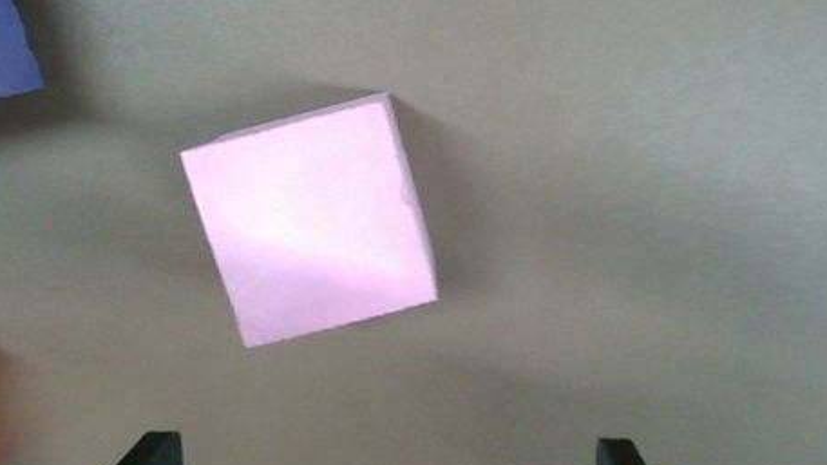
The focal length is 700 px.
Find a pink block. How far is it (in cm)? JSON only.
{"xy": [306, 199], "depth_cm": 20.5}
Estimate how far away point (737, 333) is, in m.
0.281
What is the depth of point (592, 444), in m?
0.288
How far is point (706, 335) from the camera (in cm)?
28.0
